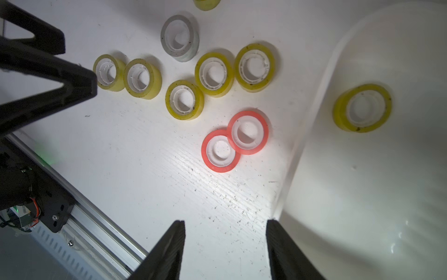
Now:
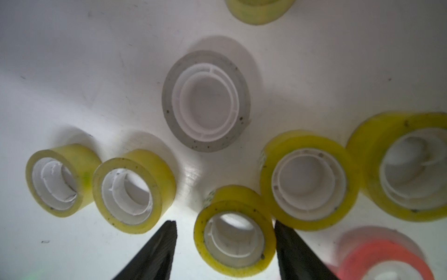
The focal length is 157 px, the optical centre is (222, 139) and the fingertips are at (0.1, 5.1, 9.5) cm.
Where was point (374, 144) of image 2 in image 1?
[237, 56]
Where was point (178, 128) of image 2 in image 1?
[165, 45]
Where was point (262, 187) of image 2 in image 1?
[195, 73]
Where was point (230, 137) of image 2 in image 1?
[185, 50]
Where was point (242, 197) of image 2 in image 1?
[188, 79]
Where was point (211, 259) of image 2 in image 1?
[171, 110]
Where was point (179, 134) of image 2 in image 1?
[165, 49]
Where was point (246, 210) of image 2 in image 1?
[188, 84]
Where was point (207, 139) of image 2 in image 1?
[176, 51]
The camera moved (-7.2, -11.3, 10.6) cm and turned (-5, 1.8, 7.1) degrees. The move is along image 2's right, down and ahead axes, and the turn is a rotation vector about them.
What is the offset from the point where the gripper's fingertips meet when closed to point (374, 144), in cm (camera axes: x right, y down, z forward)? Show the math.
Same point in image 1: (237, 56)
Lens distortion: small
Without the rotation = (237, 56) rotated by (5, -1.8, -7.1) degrees = (221, 37)
Disparity in x = 221 - 374 = -153 px
Pixels from centre = 221 - 222 = -1 px
Depth = (focal length * move right - pixels from centre * move ahead) / disparity = (157 * (-7.2) - (-1) * 10.6) / (-153) = (-1130.4 - (-10.6)) / (-153) = -1119.8 / (-153) = 7.3 cm
Right of the camera = (x - centre x) * depth / focal length = (374 - 222) * 7.3 / 157 = 7.1 cm
Down from the camera = (y - centre y) * depth / focal length = (144 - 139) * 7.3 / 157 = 0.2 cm
Offset = (right, down, depth) - fingertips = (7.1, 0.2, 7.3) - (0.1, 5.1, 9.5) = (7.0, -4.9, -2.2) cm
Would closing now pinch that exact spot? no
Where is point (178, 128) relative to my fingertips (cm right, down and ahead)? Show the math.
Same point in image 1: (165, 45)
Lens distortion: small, but non-square pixels can throw off triangulation
Estimated depth ~ 8.7 cm
Right of the camera = (x - centre x) * depth / focal length = (178 - 222) * 8.7 / 157 = -2.4 cm
Down from the camera = (y - centre y) * depth / focal length = (128 - 139) * 8.7 / 157 = -0.6 cm
Offset = (right, down, depth) - fingertips = (-2.4, -0.6, 8.7) - (0.1, 5.1, 9.5) = (-2.5, -5.7, -0.8) cm
Would closing now pinch that exact spot? no
